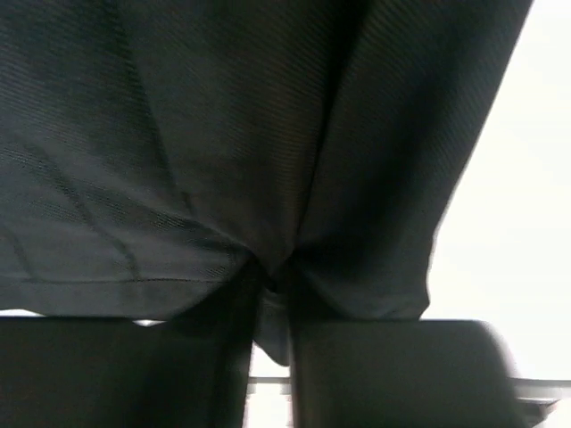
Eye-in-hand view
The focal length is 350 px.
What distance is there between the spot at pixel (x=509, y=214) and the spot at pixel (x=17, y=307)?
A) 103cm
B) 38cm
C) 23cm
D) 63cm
C
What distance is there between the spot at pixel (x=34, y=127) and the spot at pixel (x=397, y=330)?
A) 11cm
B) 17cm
A
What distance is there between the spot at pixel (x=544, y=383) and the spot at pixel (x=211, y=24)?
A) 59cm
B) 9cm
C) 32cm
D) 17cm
C
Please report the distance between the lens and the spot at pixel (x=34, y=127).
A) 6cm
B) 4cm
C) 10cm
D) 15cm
C
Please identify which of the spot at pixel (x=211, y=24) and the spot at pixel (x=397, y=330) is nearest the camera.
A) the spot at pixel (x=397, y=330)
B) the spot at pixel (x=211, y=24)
A
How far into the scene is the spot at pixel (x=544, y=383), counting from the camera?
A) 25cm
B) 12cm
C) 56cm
A
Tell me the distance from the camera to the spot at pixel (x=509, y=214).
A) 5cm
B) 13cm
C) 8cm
B
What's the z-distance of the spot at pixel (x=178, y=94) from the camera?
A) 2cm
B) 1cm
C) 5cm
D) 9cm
D
